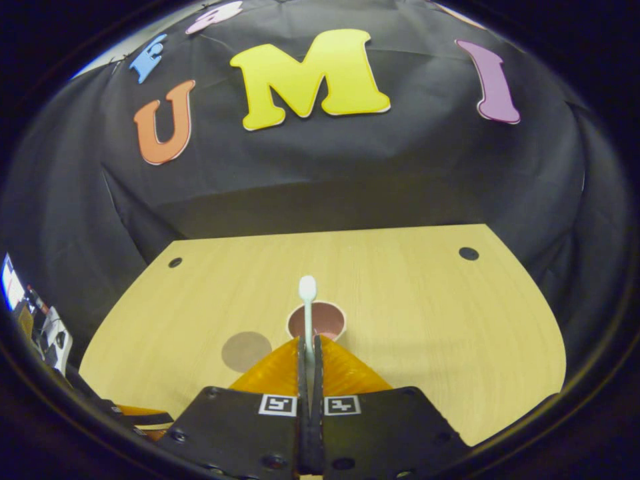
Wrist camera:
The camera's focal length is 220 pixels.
- What is the depth value of the coaster? Give it in centimetres.
- Roughly 30.5 centimeters.
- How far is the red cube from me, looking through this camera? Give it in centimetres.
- I can't tell, because I don't see any red cube.
- Say the depth of the surface at column 303, row 270. Give it in centimetres.
- Roughly 47.9 centimeters.
